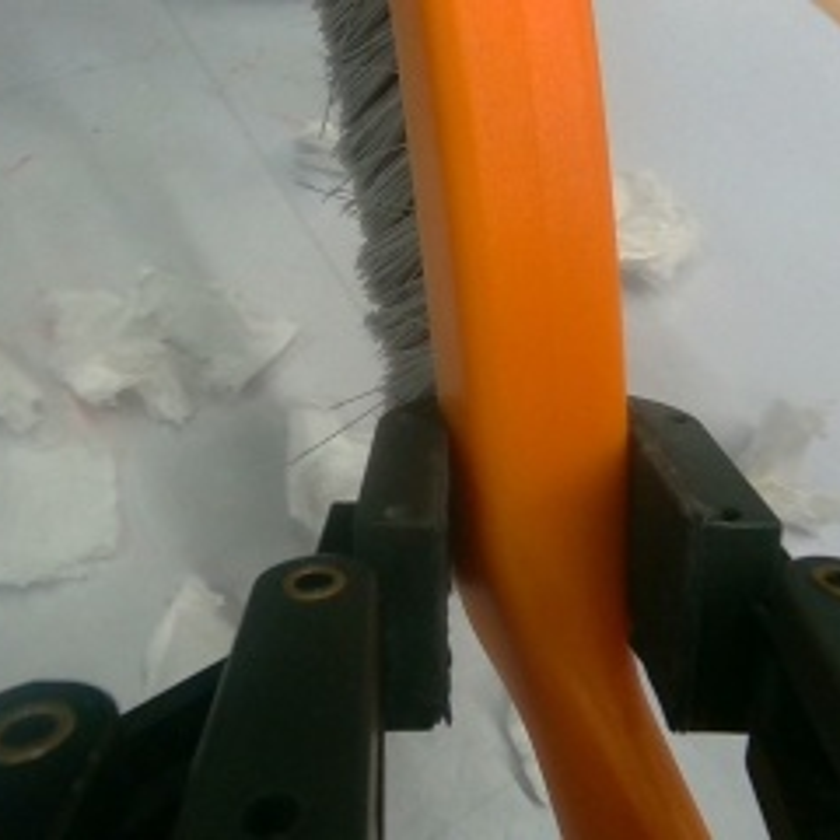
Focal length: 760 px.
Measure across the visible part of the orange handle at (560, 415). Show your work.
True span: about 2.1 cm
Edge pixels: (453, 431), (623, 407)
Apparent span = sqrt((623 - 453)^2 + (431 - 407)^2) = 172 px
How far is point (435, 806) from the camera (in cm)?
19.3
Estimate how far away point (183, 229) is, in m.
0.271
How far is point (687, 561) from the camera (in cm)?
7.5
